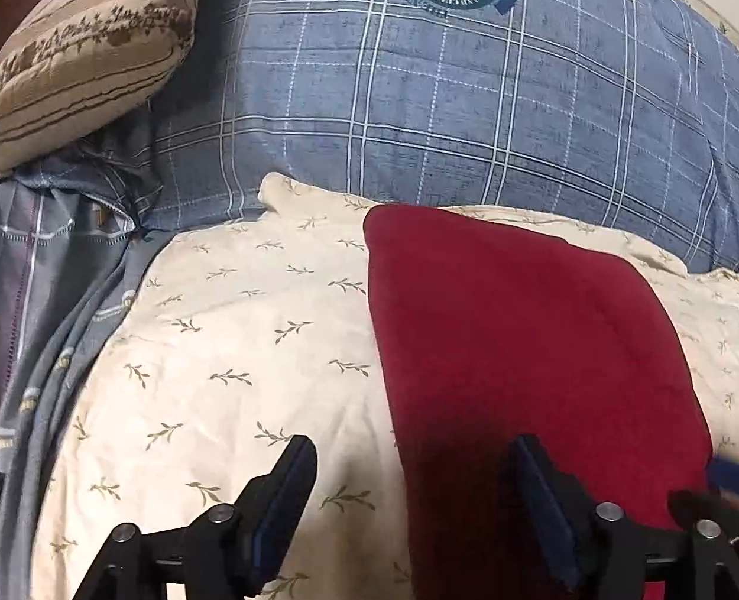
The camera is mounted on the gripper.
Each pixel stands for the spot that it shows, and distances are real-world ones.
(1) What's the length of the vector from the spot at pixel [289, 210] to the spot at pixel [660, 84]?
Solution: 53.5 centimeters.
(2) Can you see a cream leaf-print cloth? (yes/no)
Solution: Yes.
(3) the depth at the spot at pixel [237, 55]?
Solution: 34.6 centimeters.
